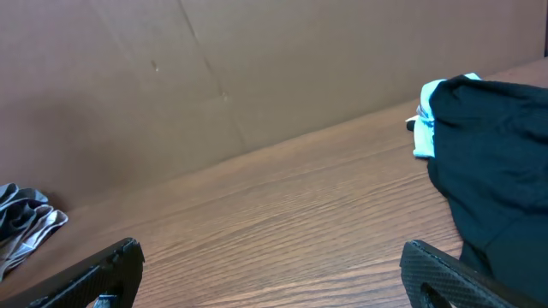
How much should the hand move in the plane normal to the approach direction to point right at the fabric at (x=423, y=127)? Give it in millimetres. The in-plane displacement from the gripper axis to the fabric at (x=423, y=127) amounts to 248 mm right and 80 mm down.
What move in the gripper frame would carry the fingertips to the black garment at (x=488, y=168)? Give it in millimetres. It's 235 mm right, 68 mm down and 195 mm forward.
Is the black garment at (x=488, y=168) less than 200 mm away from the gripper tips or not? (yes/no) no
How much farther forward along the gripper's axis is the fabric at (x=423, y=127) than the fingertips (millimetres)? Estimated 362 mm.
